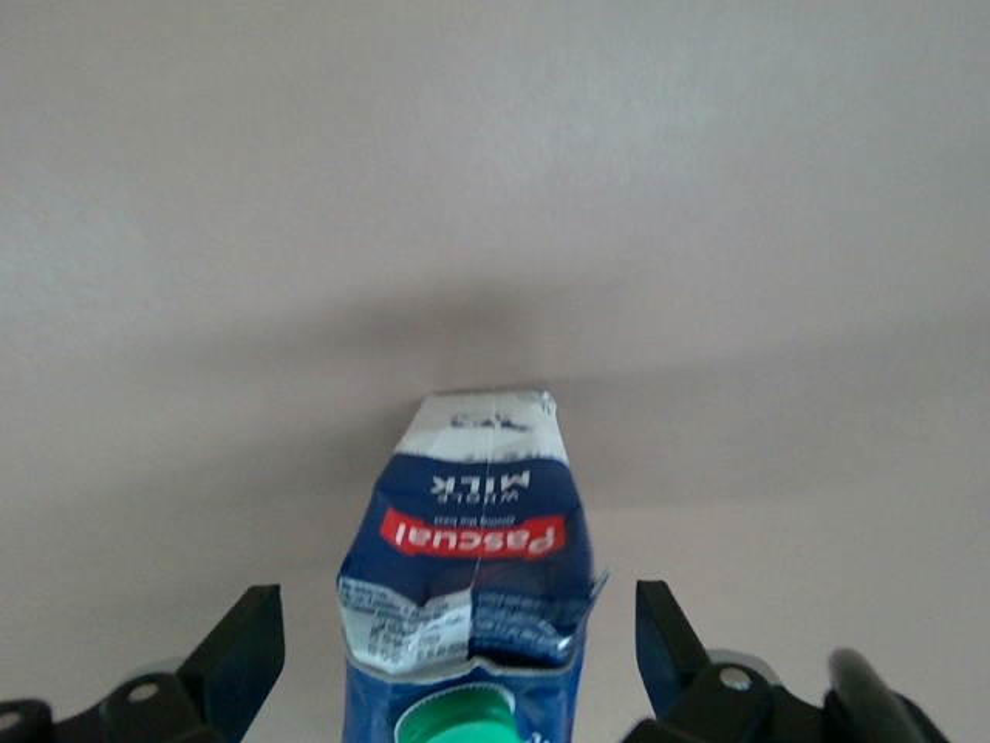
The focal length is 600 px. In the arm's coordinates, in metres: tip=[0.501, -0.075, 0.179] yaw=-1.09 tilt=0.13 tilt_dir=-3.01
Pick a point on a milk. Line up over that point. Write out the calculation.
Milk: pixel (472, 565)
Where the gripper would land: (459, 591)
Offset right in the image ≈ 0.004 m
Offset up in the image ≈ 0.012 m
Image right, in the arm's axes = (cos(yaw), sin(yaw)) = (cos(-1.09), sin(-1.09)) = (0.462, -0.887)
Image up, in the arm's axes = (-sin(yaw), cos(yaw)) = (0.887, 0.462)
Move = offset right · image right + offset up · image up = 0.004 · (0.462, -0.887) + 0.012 · (0.887, 0.462) = (0.012, 0.002) m
Target = tip + move = (0.501, -0.075) + (0.012, 0.002) = (0.513, -0.073) m
Distance to move = √(0.012² + 0.002²) = 0.012 m
Lined up to begin with (within 0.02 m)? 0.012 < 0.02, so yes
